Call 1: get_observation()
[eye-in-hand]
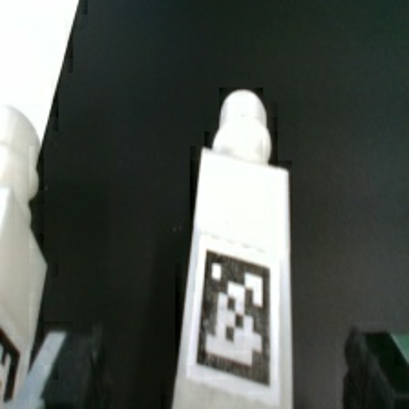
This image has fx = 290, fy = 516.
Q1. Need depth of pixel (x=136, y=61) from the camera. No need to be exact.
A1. It's roughly 155 mm from the lens.

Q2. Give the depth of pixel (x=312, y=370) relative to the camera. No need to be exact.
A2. The camera is 109 mm from pixel (x=312, y=370).

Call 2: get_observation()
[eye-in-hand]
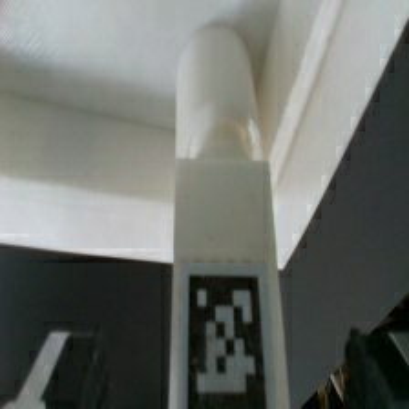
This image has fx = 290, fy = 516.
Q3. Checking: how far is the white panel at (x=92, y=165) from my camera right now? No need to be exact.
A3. Looks like 122 mm.

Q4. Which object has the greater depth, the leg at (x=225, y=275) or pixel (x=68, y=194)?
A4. Pixel (x=68, y=194) is further away.

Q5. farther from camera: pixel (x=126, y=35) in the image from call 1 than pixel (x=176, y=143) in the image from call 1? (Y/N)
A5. Y

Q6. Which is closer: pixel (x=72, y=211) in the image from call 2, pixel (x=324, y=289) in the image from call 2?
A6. It's pixel (x=72, y=211) in the image from call 2.

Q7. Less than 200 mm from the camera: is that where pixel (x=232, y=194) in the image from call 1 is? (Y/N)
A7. Y

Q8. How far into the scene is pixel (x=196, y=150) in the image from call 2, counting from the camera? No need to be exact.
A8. I'd say 101 mm.

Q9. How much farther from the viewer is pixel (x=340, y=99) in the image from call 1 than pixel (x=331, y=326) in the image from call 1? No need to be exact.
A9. My estimate is 40 mm.

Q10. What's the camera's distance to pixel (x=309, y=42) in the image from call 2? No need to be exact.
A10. Close to 91 mm.

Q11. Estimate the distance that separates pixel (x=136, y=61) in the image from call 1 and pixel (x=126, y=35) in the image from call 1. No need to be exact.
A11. Just about 13 mm.

